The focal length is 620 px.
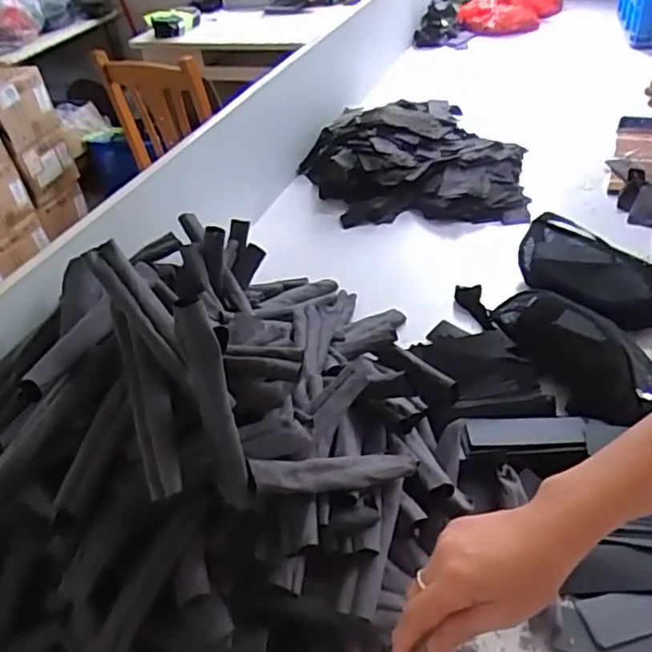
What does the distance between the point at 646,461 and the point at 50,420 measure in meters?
0.490

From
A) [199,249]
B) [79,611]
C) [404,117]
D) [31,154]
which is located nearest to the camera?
[79,611]

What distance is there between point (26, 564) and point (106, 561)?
0.127 m

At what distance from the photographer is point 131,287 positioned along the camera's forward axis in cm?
54.9

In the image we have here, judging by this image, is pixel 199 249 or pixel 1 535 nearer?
pixel 1 535

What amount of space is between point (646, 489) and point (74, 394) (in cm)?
47.2

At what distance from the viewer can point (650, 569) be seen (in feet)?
2.141

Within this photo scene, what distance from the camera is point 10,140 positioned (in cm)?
247.9

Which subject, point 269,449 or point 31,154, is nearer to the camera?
point 269,449

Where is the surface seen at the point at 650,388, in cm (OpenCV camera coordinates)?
(40.9, 7.9, 77.4)

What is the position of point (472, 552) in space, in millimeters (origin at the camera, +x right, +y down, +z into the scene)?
(99, 152, 414)

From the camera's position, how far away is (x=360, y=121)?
1483 mm

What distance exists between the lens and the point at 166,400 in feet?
1.794

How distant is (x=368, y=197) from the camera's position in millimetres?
1312

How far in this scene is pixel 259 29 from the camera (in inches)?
101.66

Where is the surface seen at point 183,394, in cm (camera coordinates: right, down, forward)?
(-12.9, 6.2, 55.4)

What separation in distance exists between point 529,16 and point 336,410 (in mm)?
2044

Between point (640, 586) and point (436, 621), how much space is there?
1.135 ft

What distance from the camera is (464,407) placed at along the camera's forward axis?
2.611 ft

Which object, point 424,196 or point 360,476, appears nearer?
point 360,476

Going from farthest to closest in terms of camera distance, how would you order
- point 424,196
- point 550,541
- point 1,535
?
point 424,196
point 1,535
point 550,541

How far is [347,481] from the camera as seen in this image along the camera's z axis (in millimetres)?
590

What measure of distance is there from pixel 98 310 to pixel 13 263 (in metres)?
2.253
